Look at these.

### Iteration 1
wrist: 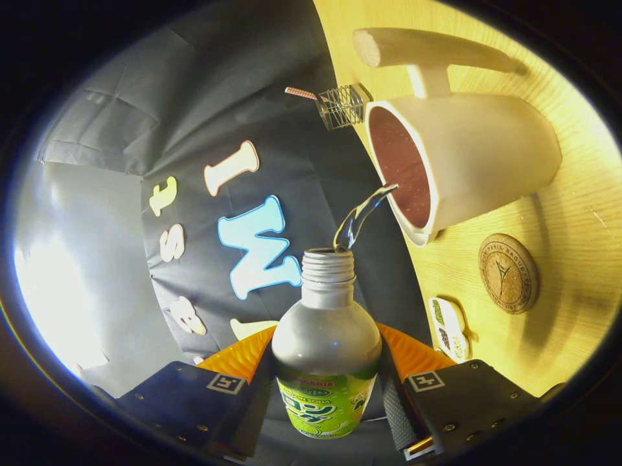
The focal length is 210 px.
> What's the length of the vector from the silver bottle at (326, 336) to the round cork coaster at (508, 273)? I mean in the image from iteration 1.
roughly 17.5 centimetres
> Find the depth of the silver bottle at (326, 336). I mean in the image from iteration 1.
roughly 9.0 centimetres

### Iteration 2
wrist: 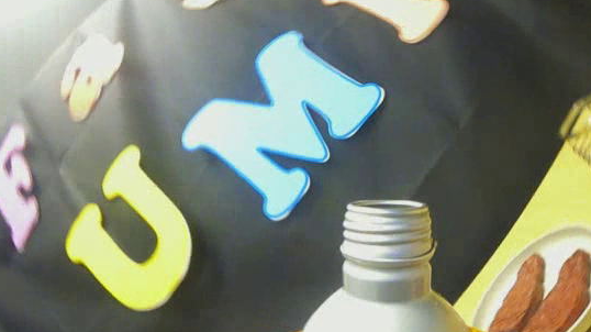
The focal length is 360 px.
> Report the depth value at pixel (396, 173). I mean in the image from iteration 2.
roughly 59.3 centimetres
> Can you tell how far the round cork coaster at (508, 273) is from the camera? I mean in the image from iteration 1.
roughly 12.5 centimetres
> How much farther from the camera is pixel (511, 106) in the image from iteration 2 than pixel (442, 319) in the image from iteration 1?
30.0 centimetres
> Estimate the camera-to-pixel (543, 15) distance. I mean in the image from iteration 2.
roughly 61.6 centimetres
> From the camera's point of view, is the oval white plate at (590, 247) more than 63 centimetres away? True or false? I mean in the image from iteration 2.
false
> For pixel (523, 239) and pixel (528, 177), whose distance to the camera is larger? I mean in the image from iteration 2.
pixel (528, 177)
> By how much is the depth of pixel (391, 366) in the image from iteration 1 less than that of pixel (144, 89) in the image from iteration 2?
65.5 centimetres
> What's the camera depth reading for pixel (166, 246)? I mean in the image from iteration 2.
roughly 62.6 centimetres
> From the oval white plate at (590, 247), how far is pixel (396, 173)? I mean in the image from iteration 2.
roughly 35.2 centimetres
